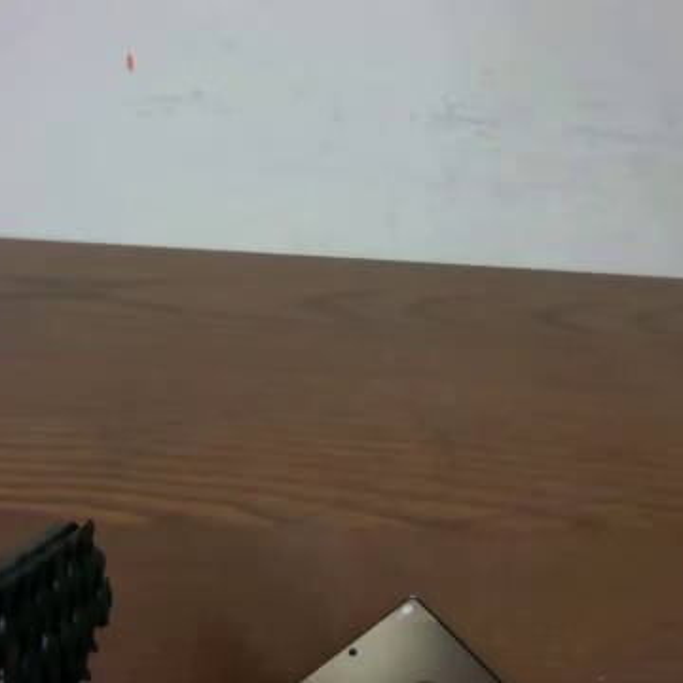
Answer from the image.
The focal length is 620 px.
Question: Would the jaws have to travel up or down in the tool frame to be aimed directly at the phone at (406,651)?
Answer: down

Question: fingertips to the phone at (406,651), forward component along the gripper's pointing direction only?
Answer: 0.102 meters

